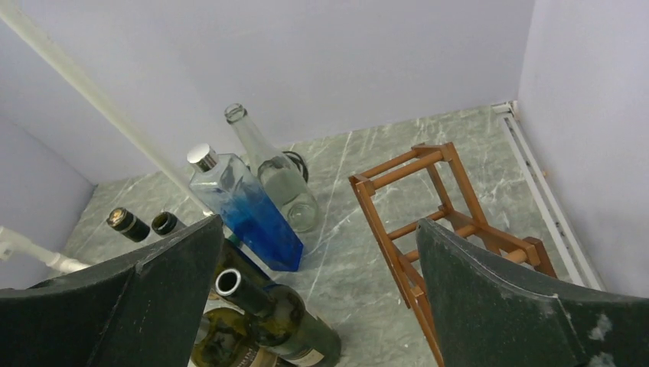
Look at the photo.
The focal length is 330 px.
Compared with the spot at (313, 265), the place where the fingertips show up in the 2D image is higher.
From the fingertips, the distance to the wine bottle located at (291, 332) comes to 27.6 centimeters.
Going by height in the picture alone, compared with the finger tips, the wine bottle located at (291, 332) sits lower.
